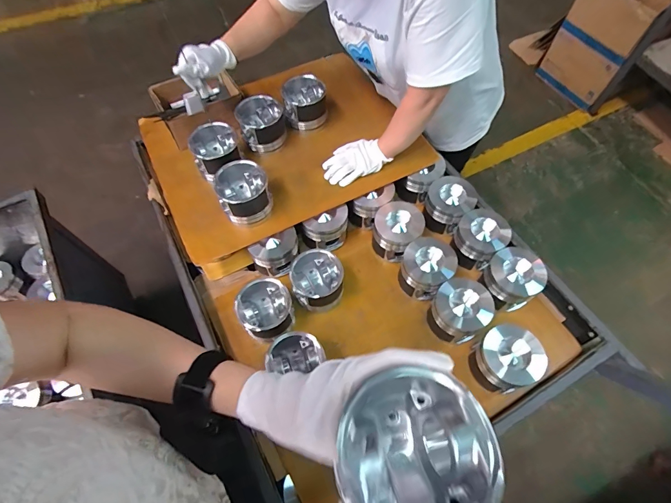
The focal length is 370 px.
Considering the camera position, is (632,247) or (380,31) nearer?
(380,31)

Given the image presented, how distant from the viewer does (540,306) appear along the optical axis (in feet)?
2.656

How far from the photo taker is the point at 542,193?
5.894 feet

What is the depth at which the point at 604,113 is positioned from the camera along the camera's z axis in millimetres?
2021

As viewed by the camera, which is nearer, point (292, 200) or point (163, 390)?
point (163, 390)

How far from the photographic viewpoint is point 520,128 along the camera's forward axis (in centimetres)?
229.3

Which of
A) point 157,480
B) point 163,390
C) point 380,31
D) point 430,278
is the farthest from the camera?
point 430,278

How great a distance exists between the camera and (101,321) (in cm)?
35.3

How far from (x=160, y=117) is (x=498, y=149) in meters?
1.667

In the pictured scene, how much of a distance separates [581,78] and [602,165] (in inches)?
20.10

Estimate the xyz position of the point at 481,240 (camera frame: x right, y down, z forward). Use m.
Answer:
(0.331, -0.024, 0.837)

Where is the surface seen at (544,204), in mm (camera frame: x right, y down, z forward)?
(997, -226, 1760)

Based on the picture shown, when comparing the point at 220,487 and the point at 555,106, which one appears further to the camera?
the point at 555,106

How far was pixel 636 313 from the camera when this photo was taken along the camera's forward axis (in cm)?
148.5

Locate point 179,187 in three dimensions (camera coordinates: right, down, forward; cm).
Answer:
(-37.7, -15.4, 89.3)

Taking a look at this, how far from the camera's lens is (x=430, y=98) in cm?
71.4

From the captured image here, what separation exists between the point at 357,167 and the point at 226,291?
1.406 feet

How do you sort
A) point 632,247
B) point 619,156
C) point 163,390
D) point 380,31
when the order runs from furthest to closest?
point 619,156 → point 632,247 → point 380,31 → point 163,390

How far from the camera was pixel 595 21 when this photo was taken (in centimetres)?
179.4

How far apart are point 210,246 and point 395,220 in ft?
1.379

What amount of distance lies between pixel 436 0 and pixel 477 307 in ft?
1.792

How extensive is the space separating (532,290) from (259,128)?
70.7 centimetres

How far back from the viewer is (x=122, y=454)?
0.249 metres
